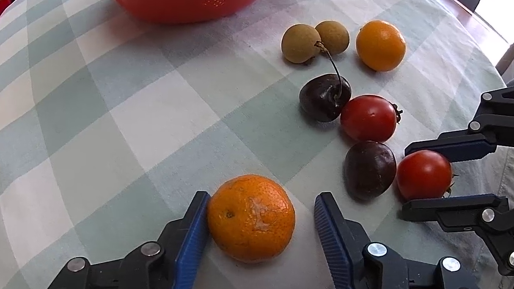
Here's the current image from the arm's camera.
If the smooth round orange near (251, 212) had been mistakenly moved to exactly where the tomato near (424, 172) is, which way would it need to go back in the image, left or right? left
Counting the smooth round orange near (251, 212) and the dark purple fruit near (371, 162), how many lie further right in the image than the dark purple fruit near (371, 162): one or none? none
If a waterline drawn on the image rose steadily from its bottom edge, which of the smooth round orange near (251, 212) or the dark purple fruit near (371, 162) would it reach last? the dark purple fruit
